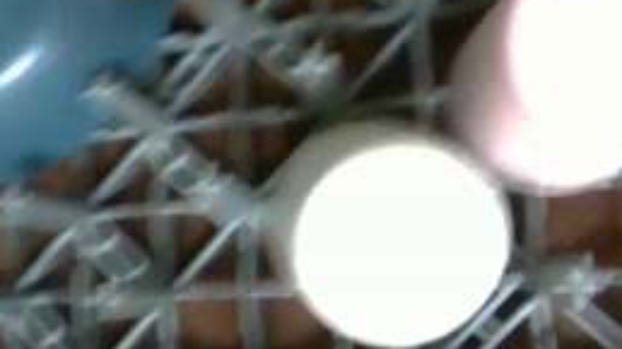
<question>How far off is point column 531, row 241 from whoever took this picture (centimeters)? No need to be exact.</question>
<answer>34 cm</answer>
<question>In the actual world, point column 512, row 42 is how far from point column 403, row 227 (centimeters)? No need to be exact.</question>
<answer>6 cm</answer>
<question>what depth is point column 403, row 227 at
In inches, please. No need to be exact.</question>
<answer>9 in</answer>
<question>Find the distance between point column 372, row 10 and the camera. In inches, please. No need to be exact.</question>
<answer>14 in</answer>
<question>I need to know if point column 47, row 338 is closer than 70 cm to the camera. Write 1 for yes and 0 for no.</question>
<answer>1</answer>
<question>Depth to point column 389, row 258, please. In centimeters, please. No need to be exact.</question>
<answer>24 cm</answer>
